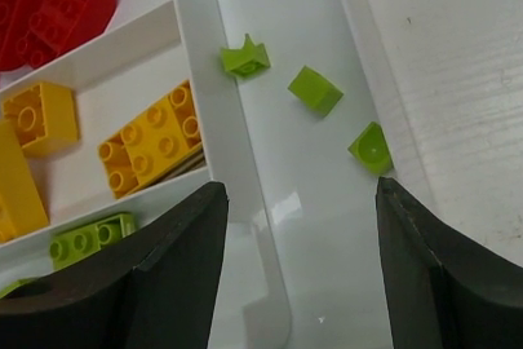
From which side of the photo should a sideways-moving cover start so that the green brick at (311,88) stays visible longer than the yellow square brick at (39,111), right or left?
Left

If a plan requires the yellow square brick at (39,111) to be right of the gripper in the camera view, is that requirement met?
No

